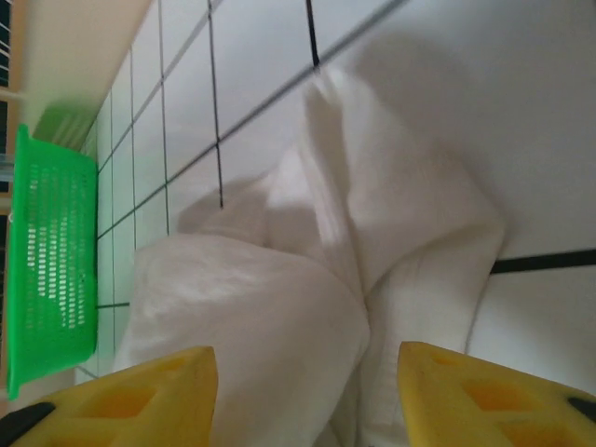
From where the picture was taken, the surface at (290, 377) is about 11.9 cm away.
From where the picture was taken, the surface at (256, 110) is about 20.9 cm away.
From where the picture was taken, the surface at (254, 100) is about 21.1 cm away.
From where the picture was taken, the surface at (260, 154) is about 20.4 cm away.
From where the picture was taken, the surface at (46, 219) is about 48.8 cm away.
